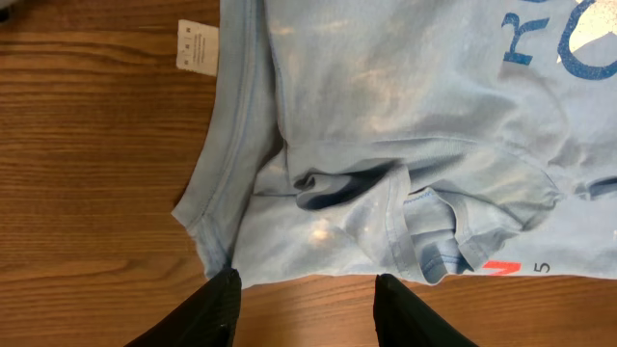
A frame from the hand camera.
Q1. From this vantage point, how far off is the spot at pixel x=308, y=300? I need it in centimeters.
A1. ~27.6 cm

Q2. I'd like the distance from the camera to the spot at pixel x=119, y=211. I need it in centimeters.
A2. ~22.2 cm

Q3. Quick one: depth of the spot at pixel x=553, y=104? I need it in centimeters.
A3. ~20.8 cm

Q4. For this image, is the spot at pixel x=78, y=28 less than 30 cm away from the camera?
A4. Yes

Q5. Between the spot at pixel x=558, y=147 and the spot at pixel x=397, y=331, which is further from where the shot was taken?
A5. The spot at pixel x=558, y=147

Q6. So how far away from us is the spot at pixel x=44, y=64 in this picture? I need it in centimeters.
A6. ~17.6 cm

